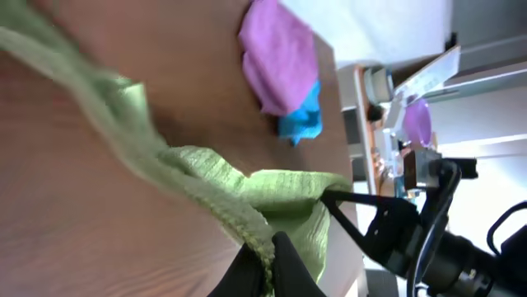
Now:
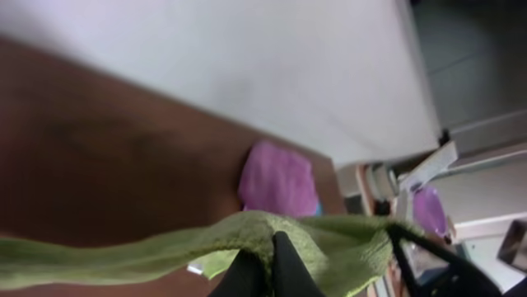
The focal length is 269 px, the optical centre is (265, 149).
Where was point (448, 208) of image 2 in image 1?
[435, 126]
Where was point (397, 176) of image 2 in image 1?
[394, 83]
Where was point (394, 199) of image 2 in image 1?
[387, 107]
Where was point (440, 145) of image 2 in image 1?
[445, 50]
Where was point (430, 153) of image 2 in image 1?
[432, 58]
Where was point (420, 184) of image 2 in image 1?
[414, 96]
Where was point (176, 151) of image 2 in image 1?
out of view
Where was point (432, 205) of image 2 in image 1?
[421, 119]
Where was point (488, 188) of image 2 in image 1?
[477, 112]
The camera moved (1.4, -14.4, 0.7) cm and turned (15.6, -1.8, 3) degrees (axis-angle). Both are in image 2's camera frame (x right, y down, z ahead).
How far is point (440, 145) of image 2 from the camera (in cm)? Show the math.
Same point in image 1: (445, 50)
Lens distortion: small
With the camera's turn undone = (445, 50) rotated by (-15.6, 1.8, -3) degrees = (442, 117)
Shift in y = 117 - 145 = -28 px
Pixels from centre = 117 - 149 = -32 px
Depth = (focal length · move down - pixels from centre · move ahead) / shift = (269 · (-14.4) - (-32) · 0.7) / (-28) = (-3873.6 - (-22.4)) / (-28) = -3851.2 / (-28) = 137.5 cm
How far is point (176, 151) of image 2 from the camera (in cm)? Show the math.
Same point in image 1: out of view, so can't triangulate
Depth ≈ 43.1 cm
